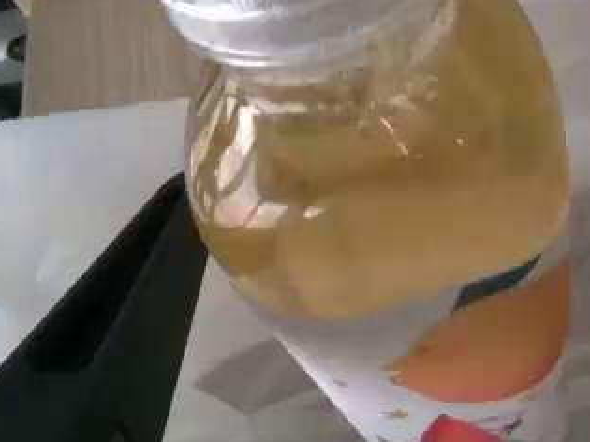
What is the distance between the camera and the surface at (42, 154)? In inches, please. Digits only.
7.8
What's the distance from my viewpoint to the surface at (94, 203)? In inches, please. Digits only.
7.8
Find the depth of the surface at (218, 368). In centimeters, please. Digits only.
20.5
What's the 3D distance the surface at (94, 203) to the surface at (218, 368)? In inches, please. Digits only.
2.5
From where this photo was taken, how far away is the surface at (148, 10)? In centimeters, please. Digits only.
37.2
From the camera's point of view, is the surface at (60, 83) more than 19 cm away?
yes
